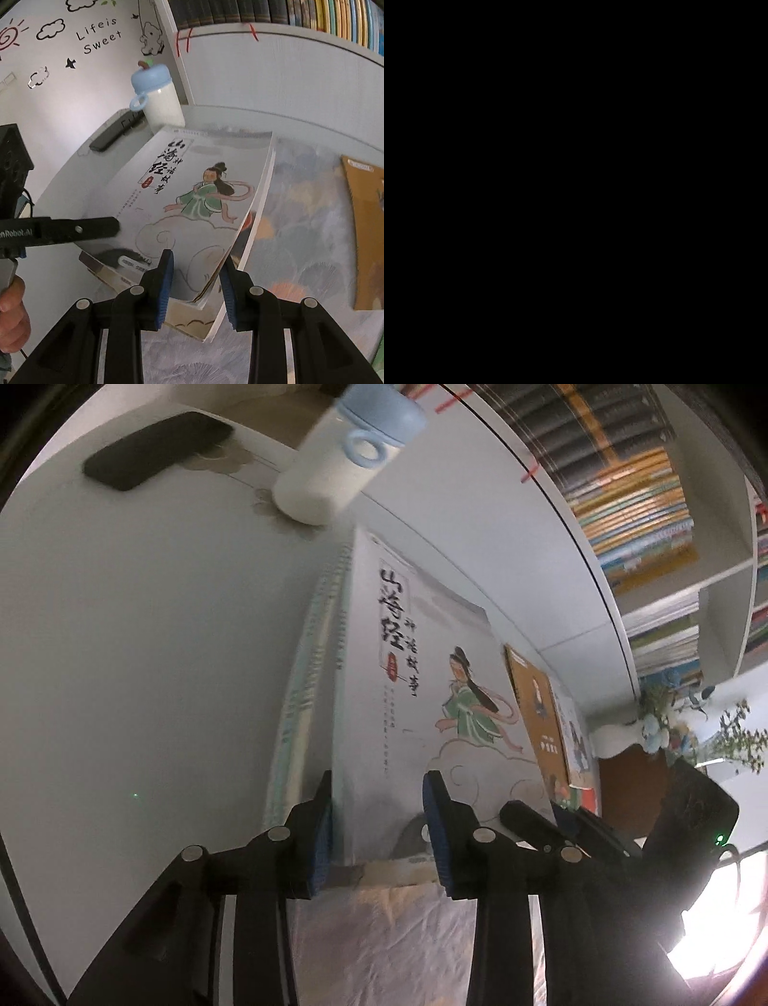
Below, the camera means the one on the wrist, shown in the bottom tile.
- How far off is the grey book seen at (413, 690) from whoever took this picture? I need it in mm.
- about 154mm
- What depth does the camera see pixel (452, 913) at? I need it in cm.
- about 17.6cm
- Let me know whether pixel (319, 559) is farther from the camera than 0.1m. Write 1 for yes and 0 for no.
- 1
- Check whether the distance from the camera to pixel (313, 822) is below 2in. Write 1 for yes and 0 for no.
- 0
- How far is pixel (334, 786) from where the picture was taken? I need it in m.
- about 0.104m
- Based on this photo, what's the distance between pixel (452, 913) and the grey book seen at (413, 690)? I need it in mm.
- about 171mm
